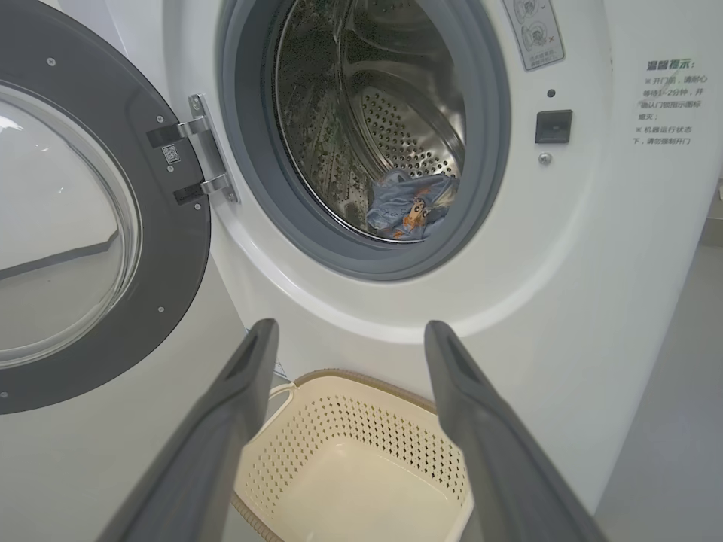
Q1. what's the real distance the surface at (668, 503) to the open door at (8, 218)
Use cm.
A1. about 83.5 cm

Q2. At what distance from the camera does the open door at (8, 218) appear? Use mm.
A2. about 352 mm

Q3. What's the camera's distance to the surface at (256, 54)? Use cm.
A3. about 42.5 cm

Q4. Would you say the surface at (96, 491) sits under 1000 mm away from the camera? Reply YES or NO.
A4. YES

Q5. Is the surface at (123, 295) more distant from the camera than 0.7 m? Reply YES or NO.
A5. NO

